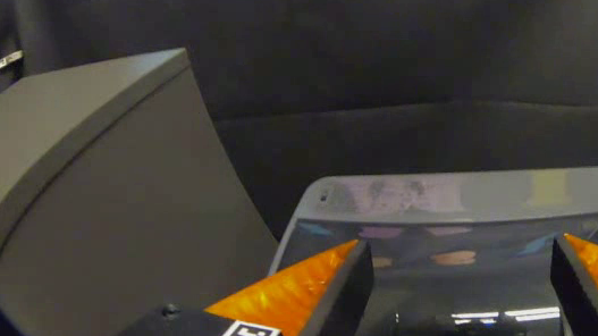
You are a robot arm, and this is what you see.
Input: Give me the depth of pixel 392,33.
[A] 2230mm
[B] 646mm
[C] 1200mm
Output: [B] 646mm
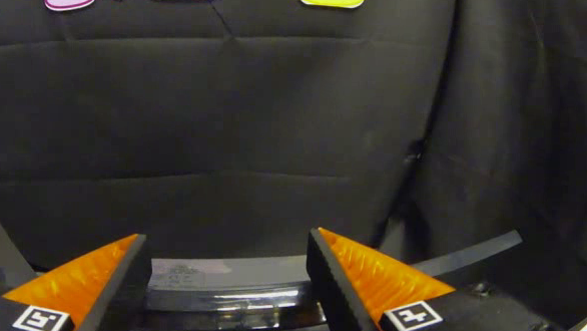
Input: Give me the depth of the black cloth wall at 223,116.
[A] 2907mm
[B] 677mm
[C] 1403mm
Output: [B] 677mm
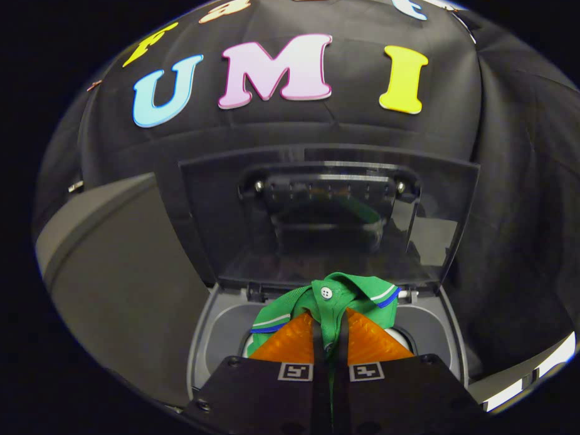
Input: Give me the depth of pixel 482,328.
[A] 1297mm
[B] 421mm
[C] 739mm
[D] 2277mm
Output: [B] 421mm
